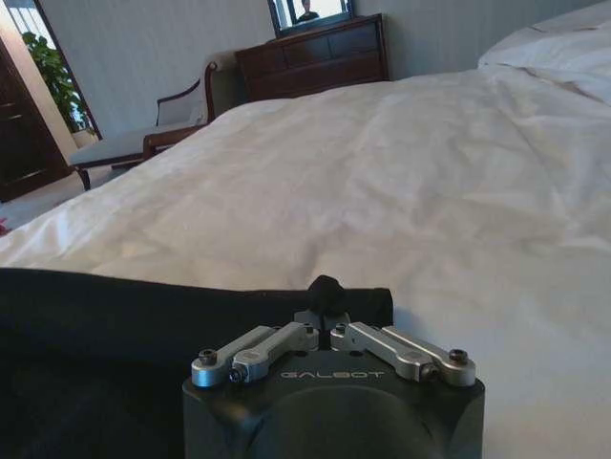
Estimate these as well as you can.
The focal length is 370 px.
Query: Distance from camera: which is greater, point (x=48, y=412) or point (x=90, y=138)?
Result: Point (x=90, y=138).
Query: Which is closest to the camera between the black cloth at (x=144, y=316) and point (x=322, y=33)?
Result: The black cloth at (x=144, y=316).
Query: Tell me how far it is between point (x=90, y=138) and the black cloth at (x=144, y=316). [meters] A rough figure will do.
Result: 5.6 m.
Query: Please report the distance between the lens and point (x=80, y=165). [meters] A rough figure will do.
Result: 3.5 m.
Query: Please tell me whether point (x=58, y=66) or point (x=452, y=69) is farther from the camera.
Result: Point (x=58, y=66).
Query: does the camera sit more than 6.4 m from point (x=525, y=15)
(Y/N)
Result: N.
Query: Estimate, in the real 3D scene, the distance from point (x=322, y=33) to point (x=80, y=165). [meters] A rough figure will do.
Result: 2.5 m.
